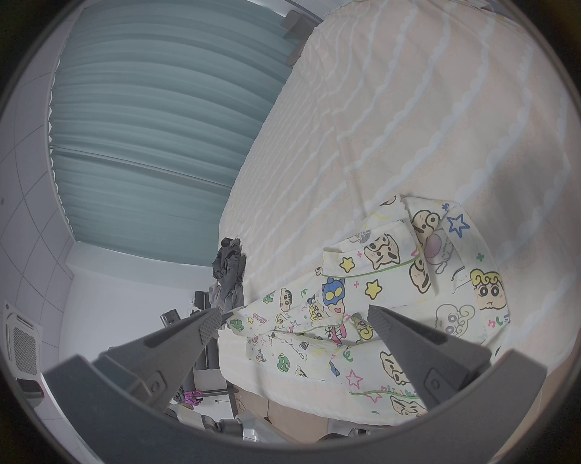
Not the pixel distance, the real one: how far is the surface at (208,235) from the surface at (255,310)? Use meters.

Around 2.067 m

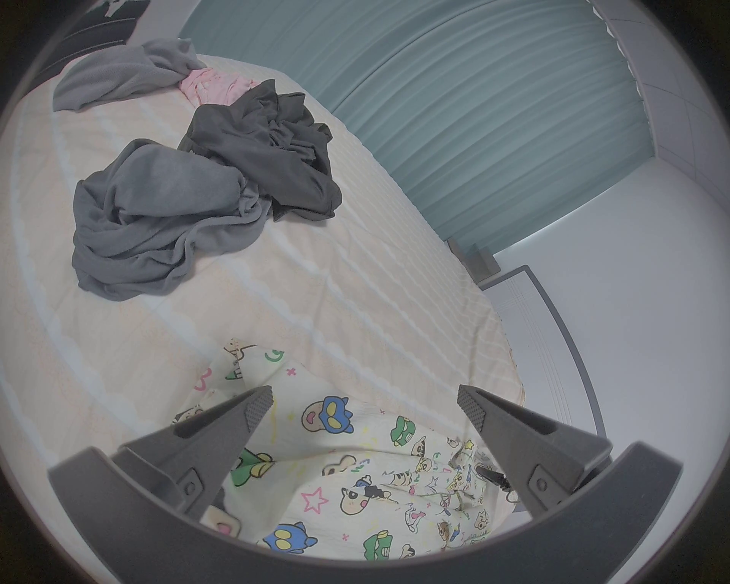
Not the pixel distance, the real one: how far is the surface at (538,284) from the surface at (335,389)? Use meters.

Around 1.544 m

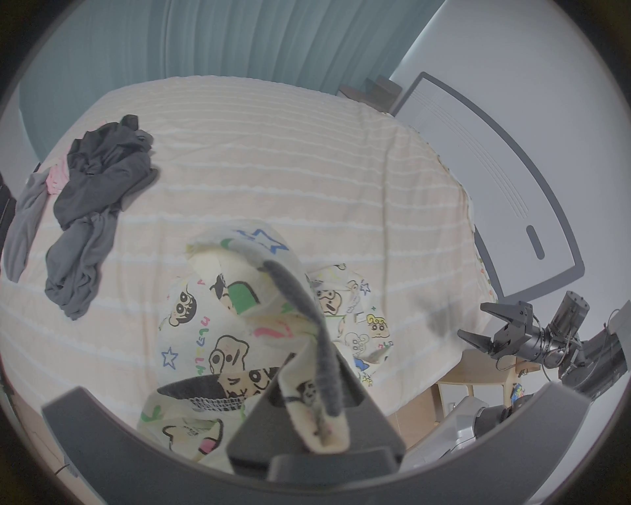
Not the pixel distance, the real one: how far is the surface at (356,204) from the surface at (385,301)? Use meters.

Around 0.243 m

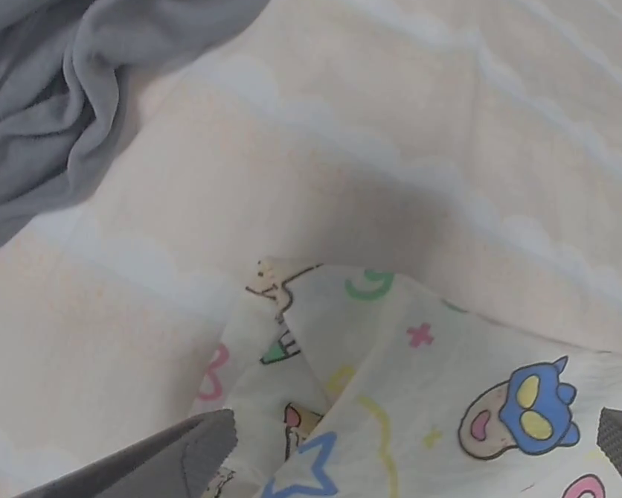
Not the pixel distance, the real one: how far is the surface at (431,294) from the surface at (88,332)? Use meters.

Around 0.123 m

